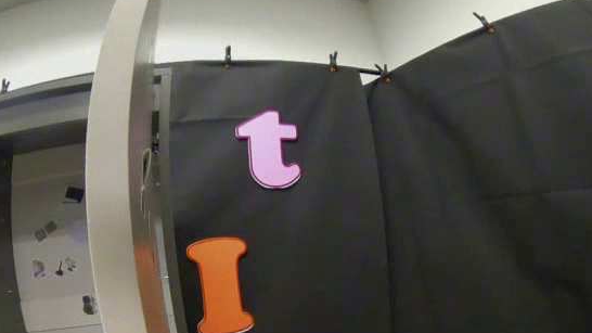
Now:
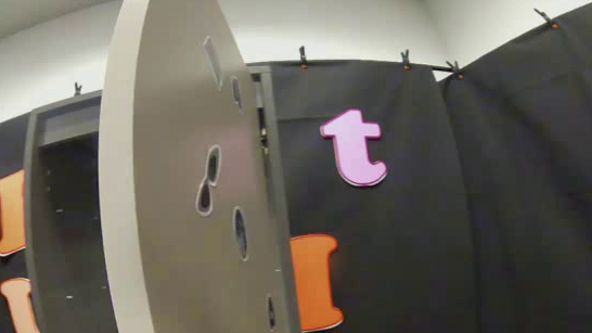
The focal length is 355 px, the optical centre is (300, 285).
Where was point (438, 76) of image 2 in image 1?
[365, 79]
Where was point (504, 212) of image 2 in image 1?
[420, 216]
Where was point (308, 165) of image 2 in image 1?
[220, 167]
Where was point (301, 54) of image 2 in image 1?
[227, 54]
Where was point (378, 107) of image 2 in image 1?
[299, 109]
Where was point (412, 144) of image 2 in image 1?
[330, 147]
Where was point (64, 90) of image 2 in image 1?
out of view
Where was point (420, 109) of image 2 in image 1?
[342, 111]
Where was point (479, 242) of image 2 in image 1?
[394, 246]
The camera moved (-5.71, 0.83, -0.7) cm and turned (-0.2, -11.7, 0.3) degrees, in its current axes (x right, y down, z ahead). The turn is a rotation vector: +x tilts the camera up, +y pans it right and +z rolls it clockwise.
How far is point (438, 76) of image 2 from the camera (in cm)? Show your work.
Same point in image 1: (365, 79)
Lens distortion: too large to triangulate
Estimated depth ≈ 104.3 cm
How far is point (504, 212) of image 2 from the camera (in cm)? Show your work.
Same point in image 1: (420, 216)
Lens distortion: too large to triangulate
Estimated depth ≈ 94.7 cm
